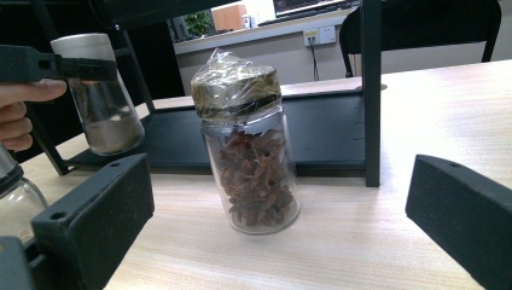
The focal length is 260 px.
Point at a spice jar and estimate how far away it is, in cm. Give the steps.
Position in the image: (251, 150)
Opposite edges: (228, 53), (264, 234)
Apparent span = √((264 − 228)² + (234 − 53)²) = 185 px
Physical span ≈ 14.1 cm
Distance from the camera = focal length × physical span / apparent span = 260 × 14.1 / 185 = 19.8 cm
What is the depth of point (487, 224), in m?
0.066
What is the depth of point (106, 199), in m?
0.066
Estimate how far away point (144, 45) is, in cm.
153.5
